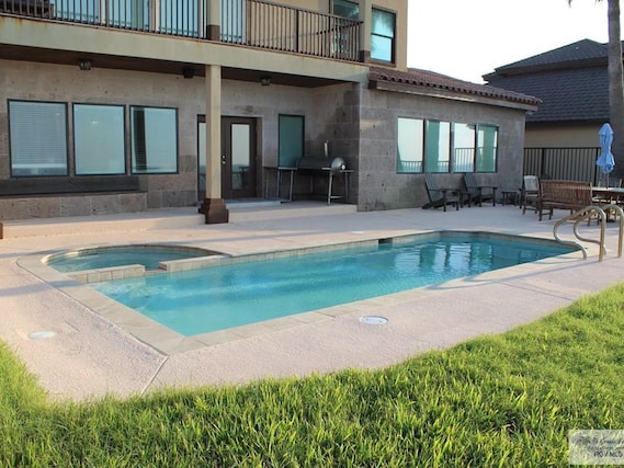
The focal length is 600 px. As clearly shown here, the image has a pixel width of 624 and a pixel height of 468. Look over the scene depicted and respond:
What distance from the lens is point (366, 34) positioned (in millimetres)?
16097

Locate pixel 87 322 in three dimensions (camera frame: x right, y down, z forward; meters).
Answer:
(-2.13, 0.84, 5.61)

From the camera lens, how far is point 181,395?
3728mm

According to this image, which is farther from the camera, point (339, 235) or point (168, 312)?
point (339, 235)

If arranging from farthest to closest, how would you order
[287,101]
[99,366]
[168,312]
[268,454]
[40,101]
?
1. [287,101]
2. [40,101]
3. [168,312]
4. [99,366]
5. [268,454]

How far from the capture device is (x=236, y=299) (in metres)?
7.83

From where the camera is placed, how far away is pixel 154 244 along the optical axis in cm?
1020

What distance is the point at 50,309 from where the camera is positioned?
6077 millimetres

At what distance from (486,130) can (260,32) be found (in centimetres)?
850

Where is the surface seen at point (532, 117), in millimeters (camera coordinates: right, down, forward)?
(9100, -4801, 24855)

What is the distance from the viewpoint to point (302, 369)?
14.3ft

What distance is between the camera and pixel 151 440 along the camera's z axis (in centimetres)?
315

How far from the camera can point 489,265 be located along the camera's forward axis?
34.2 feet

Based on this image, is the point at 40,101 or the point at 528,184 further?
the point at 528,184

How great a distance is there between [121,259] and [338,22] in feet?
35.3

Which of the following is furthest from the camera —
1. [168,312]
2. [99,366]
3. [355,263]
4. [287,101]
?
[287,101]

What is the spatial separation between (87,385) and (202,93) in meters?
12.3

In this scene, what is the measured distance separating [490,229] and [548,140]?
45.9 ft

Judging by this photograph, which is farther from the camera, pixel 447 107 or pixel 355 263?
pixel 447 107

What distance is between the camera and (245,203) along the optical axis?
51.2ft

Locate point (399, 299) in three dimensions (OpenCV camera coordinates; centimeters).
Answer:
(97, 73, 660)

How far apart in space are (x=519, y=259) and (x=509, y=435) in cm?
790

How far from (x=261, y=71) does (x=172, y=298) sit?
827cm
